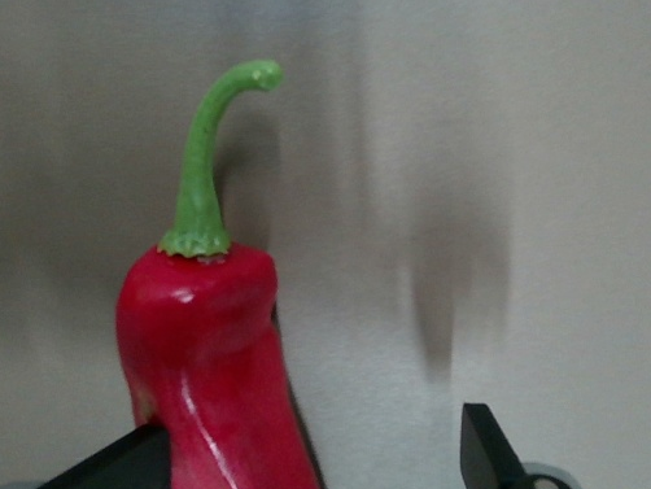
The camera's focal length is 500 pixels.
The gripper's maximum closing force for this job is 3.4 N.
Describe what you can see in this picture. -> A shiny red pepper with a curved green stem is on the left, in front of a plain greyish surface with soft shadows. Two dark gripper fingers show at the bottom of the view, and the left one meets the side of the pepper.
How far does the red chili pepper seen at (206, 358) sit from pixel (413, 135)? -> around 3.3 inches
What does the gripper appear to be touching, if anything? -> A red pepper, with the left finger
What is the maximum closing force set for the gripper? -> 3.4 N
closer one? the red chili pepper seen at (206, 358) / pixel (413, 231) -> the red chili pepper seen at (206, 358)
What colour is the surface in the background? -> The background surface is a plain grey.
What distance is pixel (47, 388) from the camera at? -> around 6.3 inches
